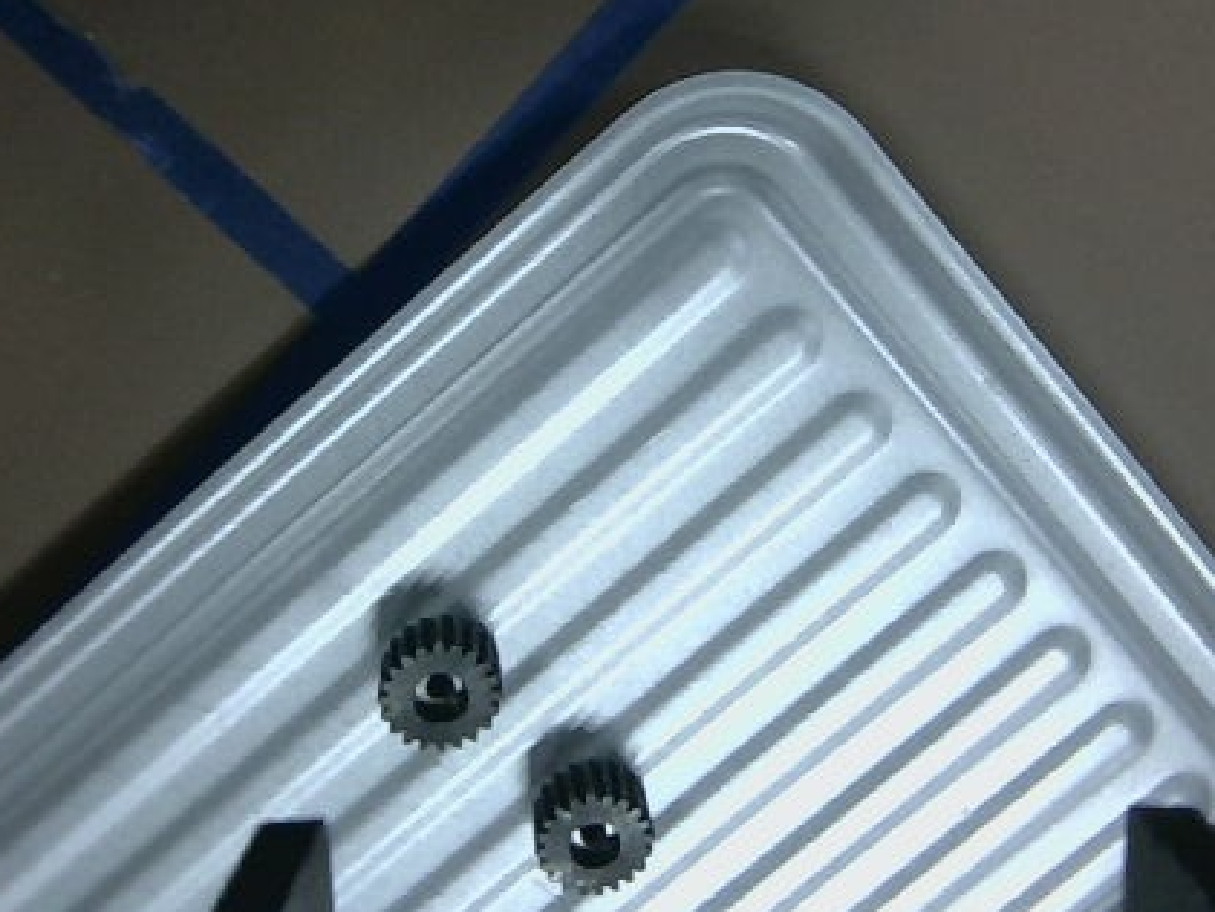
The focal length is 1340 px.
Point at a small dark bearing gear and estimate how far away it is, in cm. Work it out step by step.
Location: (437, 679)
Edge pixels: (440, 616), (440, 748)
Size in pixels = 748 − 616 = 132 px
Physical size ≈ 2.3 cm
Depth = focal length × physical size / size in pixels = 1340 × 2.3 / 132 = 23.3 cm
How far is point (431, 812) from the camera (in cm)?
25.0
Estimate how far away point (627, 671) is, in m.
0.247
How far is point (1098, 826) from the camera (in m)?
0.259
